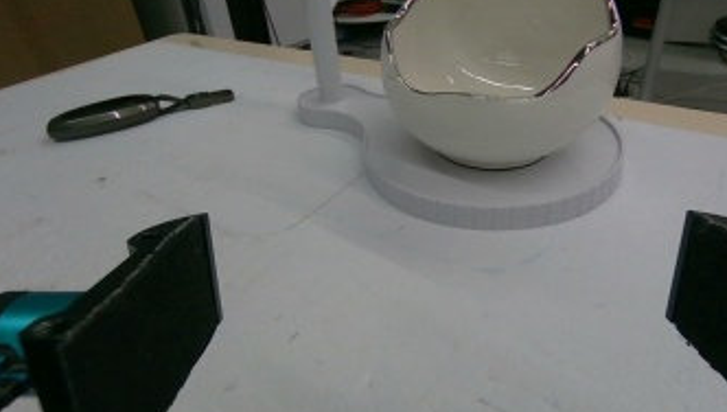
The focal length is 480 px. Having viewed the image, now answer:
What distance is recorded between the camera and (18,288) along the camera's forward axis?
257 millimetres

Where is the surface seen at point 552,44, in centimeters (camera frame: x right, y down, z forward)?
(11.5, -9.8, 28.3)

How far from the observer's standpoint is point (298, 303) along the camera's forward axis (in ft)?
0.729

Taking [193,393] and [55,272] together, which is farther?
[55,272]

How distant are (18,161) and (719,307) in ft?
1.513

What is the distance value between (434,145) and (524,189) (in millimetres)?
55

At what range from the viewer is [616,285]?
8.18 inches

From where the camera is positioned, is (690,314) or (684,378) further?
(684,378)

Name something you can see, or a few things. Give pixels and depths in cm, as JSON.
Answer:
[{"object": "eggshell bowl", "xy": [500, 69], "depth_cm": 30.6}]

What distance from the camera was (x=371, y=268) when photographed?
237 millimetres

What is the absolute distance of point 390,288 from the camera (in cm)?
22.4

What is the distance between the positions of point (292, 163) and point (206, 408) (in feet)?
0.622

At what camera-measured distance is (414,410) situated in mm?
170

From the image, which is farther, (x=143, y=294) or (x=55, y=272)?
(x=55, y=272)

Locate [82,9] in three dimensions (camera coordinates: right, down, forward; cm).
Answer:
(-83.5, -58.3, 146.3)

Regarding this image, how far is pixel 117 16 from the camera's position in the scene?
1541mm

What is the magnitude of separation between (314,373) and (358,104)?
240 mm

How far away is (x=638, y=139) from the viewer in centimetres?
31.1
